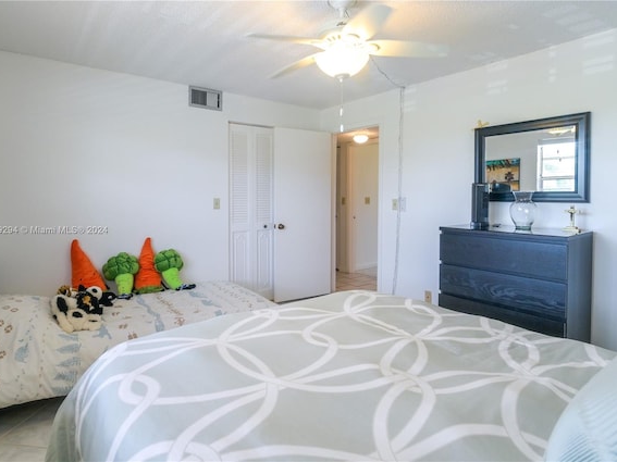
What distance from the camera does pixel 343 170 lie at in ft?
19.9

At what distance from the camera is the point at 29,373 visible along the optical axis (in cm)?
204

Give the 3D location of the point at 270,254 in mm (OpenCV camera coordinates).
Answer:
(-424, 268, 4233)

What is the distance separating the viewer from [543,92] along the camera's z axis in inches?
104

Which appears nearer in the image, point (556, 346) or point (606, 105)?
point (556, 346)

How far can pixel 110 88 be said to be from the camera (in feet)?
10.6

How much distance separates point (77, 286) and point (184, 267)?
0.91m

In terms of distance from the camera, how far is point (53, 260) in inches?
121

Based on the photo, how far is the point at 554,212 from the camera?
2.62 meters

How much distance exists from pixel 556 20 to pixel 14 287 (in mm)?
4140

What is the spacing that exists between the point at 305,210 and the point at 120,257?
197 centimetres

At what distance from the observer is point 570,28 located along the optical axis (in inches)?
90.6

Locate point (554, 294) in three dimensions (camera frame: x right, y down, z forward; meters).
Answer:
(1.44, 0.37, 2.17)

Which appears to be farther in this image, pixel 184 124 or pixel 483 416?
pixel 184 124

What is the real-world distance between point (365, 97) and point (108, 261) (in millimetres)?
2921

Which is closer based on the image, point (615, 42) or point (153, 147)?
point (615, 42)

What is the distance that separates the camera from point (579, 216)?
98.1 inches

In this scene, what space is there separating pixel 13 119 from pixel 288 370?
3.06m

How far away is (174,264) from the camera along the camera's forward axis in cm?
348

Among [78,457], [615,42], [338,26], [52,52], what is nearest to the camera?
[78,457]

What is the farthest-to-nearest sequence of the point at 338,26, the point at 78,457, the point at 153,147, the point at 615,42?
the point at 153,147 > the point at 615,42 > the point at 338,26 > the point at 78,457

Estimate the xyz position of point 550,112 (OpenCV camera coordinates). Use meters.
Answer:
(1.70, -0.84, 2.62)

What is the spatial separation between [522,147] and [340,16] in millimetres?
1663
